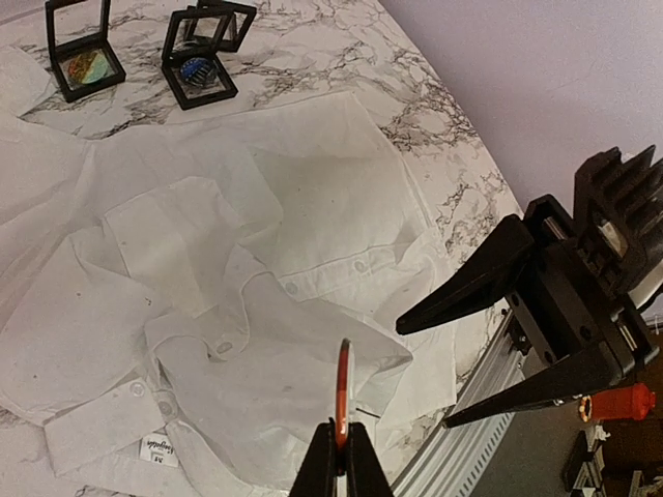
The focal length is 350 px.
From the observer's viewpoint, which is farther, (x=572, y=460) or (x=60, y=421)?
(x=572, y=460)

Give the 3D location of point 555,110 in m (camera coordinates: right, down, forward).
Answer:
(0.427, -0.285, 0.556)

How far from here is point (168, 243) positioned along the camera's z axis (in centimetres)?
25.5

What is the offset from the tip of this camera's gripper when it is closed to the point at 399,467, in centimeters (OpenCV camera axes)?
(6.8, 18.7, 25.0)

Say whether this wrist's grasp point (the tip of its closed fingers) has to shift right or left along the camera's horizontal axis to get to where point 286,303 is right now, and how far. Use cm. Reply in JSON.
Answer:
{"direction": "left", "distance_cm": 3.4}

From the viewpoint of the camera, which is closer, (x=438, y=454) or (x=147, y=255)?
(x=147, y=255)

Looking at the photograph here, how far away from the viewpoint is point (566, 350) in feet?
0.51

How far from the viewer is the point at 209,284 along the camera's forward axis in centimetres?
27.4

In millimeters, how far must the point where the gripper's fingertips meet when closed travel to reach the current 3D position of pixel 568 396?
97

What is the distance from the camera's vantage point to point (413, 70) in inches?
23.57

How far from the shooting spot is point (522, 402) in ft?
0.41

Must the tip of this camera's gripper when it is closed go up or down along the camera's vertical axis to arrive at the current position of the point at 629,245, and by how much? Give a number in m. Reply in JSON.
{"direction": "up", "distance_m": 0.056}

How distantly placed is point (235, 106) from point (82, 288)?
0.26m

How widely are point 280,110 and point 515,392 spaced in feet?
1.26

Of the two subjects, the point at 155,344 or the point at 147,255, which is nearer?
the point at 155,344

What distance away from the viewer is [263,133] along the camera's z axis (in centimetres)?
37.2

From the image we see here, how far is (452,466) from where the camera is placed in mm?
382

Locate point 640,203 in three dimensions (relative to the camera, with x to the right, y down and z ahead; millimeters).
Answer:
(79, -14, 67)

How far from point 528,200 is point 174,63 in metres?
0.71

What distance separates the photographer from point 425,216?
0.46m

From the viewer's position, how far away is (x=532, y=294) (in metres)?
0.18

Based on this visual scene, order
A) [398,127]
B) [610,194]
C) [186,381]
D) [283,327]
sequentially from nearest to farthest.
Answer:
[610,194], [186,381], [283,327], [398,127]

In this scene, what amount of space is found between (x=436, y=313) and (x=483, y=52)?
667 mm

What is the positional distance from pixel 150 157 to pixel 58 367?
0.20 metres

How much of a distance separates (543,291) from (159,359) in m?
0.23

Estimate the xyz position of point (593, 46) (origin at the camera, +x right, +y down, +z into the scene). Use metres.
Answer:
(0.466, -0.383, 0.442)

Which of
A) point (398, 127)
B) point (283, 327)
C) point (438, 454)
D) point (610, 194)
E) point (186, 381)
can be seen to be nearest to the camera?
point (610, 194)
